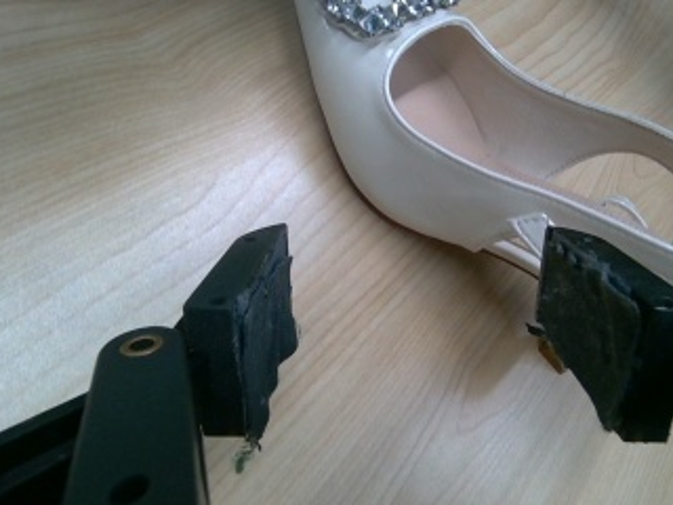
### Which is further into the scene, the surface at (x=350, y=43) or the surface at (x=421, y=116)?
surface at (x=421, y=116)

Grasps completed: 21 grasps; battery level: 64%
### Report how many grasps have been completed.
21 grasps have been completed.

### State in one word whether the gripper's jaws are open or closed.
Open

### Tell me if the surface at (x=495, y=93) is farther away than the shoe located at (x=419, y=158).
Yes.

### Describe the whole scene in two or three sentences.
A pale, glossy shoe with a sparkling jewelled ornament lies on a light wood-grain surface. Two black gripper jaws with worn, ragged pads reach in from the lower part of the view. Part of the shoe runs out of the frame.

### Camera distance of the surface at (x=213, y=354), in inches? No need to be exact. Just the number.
3

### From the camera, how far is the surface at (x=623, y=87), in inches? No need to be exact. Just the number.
12

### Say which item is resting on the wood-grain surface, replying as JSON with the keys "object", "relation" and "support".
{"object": "shoe", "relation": "on", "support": "wood-grain surface"}

